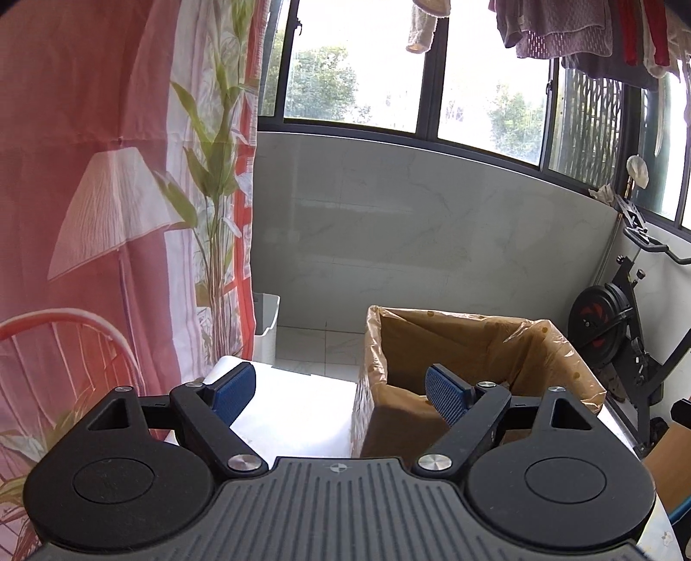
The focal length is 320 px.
Looking through the camera, the surface at column 394, row 108 is about 139 centimeters away.
From the viewpoint of this photo, the surface at column 526, row 78 is 128 centimeters away.
Going straight from the surface at column 260, row 58 to the surface at column 94, row 395 covers 75 centimeters.
Given the surface at column 446, row 250 and the surface at column 94, row 395, the farther one from the lens is the surface at column 446, row 250.
The straight-line distance between the surface at column 526, row 78 and the surface at column 376, row 278 is 145 centimeters.
In this image, the depth of the surface at column 376, row 278 is roughly 161 centimeters.
